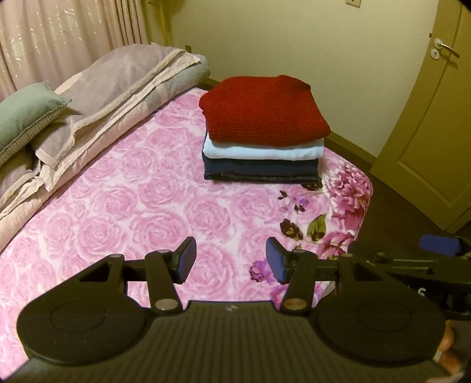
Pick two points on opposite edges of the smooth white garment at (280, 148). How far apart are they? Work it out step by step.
Actual size ≈ 28.0 cm
Opposite edges: (203, 146), (323, 150)
Apparent size = √((323 - 203)² + (150 - 146)²) = 120 px
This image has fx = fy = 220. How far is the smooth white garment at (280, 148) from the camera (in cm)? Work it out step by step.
Distance = focal length · actual size / apparent size = 220 · 28.0 / 120 = 51.3 cm
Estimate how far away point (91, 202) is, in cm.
54.3
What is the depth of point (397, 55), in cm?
78.3
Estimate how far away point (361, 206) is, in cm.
52.1
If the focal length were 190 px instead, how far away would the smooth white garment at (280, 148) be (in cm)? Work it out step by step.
Distance = focal length · actual size / apparent size = 190 · 28.0 / 120 = 44.3 cm
